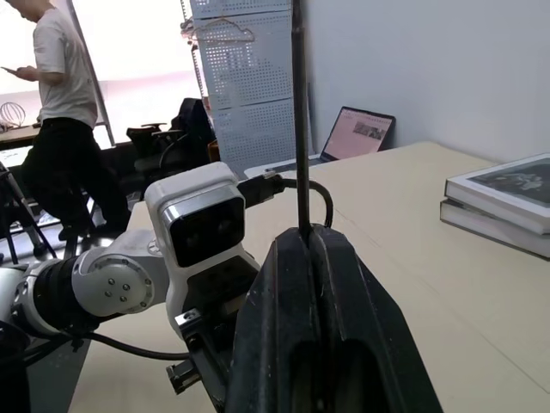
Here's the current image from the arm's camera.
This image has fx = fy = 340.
1. Need depth of the surface at (165, 237) from the camera. In cm, please.
Around 17.8 cm.
2. Along the viewing direction, how far away is the surface at (532, 335)? In cm, please.
Approximately 31.5 cm.
3. From the camera's point of view, which is nearer: the surface at (300, 233) or the surface at (441, 275)?
The surface at (300, 233) is closer to the camera.
4. How far apart are the surface at (300, 233) and the surface at (375, 139) in real space, point to point? In cm, please.
Best guess: 106.2 cm.
5. The surface at (375, 139) — depth? In cm, please.
I'd say 107.7 cm.
6. The surface at (203, 299) — depth? In cm, please.
Around 19.2 cm.
